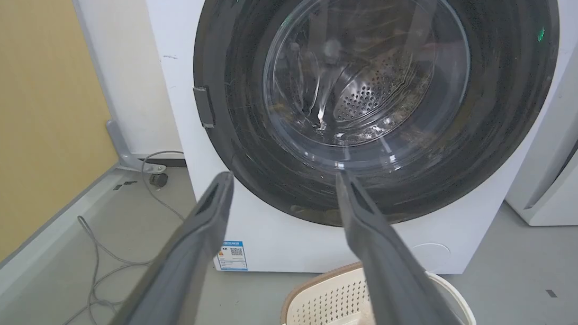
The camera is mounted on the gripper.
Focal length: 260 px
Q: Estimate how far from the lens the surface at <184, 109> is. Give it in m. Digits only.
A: 0.416
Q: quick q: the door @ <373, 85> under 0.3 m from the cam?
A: No.
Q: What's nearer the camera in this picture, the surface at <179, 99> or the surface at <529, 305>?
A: surface at <179, 99>
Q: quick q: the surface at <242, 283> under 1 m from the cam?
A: Yes.
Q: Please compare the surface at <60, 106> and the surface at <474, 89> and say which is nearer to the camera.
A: surface at <474, 89>
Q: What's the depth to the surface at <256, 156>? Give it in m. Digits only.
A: 0.435
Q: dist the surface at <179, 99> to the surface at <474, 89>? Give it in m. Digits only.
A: 0.449
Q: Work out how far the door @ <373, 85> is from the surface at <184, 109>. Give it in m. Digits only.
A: 0.319
